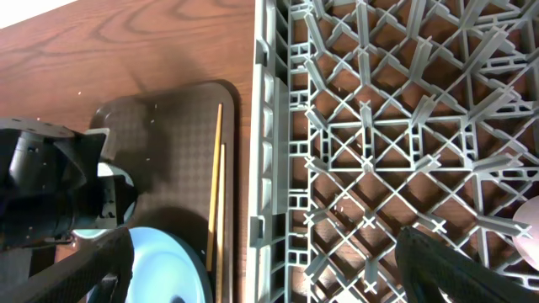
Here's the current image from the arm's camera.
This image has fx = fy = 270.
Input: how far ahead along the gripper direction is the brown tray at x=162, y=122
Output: 356 millimetres along the approach axis.
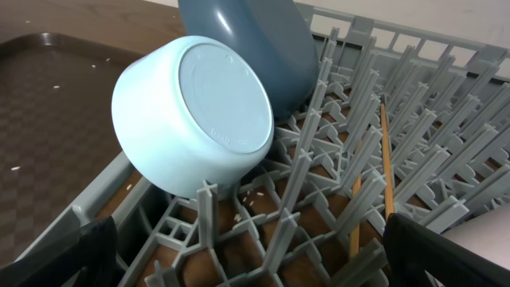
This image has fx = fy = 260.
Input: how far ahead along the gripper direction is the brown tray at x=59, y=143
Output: 182 millimetres along the approach axis.
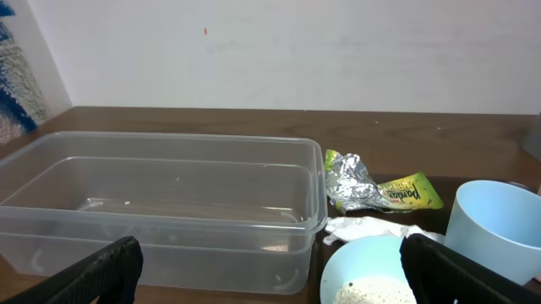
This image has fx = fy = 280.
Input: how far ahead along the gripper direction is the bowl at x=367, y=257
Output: 105 millimetres along the approach axis.
